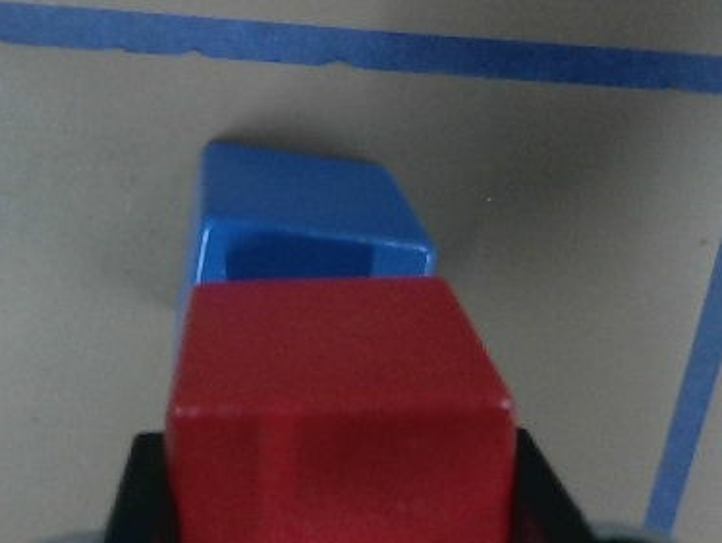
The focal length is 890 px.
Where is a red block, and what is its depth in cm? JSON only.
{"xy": [342, 429], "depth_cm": 12.3}
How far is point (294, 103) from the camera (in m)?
0.224
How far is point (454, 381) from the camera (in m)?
0.128
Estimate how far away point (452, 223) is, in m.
0.237
